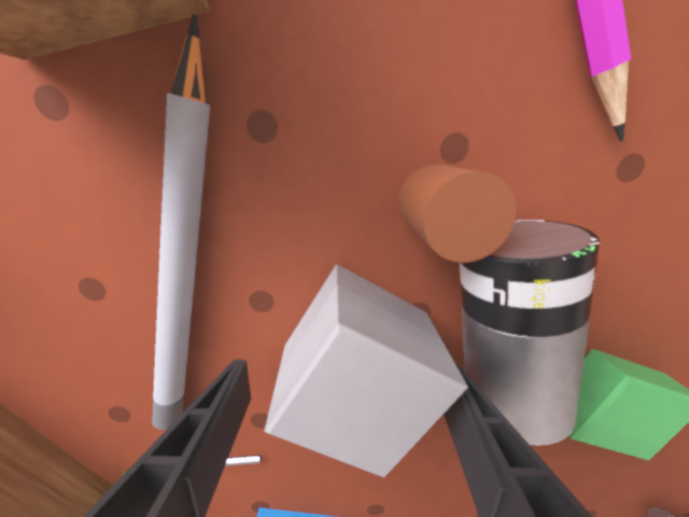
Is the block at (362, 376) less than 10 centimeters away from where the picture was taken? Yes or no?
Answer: yes
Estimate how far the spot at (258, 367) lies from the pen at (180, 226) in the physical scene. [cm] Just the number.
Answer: 6.1
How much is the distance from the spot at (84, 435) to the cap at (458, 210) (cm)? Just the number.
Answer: 17.0
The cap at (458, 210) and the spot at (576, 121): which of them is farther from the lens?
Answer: spot at (576, 121)
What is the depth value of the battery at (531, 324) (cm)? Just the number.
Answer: 7.4
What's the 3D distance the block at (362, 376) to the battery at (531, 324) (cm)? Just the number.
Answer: 4.4
